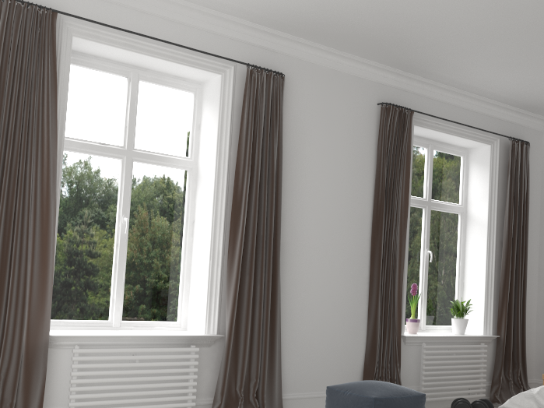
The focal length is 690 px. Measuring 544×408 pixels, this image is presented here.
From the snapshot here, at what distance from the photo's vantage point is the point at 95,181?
16.4 ft

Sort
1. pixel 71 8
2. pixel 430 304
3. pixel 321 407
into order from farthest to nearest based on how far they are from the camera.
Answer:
1. pixel 430 304
2. pixel 321 407
3. pixel 71 8

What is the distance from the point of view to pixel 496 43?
17.6ft

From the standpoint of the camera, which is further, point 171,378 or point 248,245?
point 248,245

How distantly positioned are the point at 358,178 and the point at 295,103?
87 centimetres

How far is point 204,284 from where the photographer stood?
202 inches

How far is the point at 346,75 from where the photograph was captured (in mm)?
5914

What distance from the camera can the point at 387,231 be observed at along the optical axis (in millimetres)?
5993

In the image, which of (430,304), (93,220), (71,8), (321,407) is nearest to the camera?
(71,8)

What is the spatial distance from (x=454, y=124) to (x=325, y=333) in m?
2.50

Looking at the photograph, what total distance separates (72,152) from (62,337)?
1.32 metres

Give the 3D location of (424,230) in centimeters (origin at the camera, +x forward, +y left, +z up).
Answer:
(681, -152, -27)

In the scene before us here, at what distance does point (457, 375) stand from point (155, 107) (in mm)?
3653

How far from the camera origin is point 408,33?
208 inches

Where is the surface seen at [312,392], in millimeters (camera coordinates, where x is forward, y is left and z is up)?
(5506, -327, -1528)

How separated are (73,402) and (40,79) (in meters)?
2.01

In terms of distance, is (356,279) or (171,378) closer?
(171,378)

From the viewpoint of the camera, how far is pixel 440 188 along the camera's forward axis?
23.0 feet

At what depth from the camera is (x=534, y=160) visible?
7342 mm

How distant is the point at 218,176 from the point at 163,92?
2.58 feet

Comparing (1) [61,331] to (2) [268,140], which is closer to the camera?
(1) [61,331]

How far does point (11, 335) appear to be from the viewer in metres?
4.16

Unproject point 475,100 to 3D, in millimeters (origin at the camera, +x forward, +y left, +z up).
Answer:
(6780, -2006, 1025)
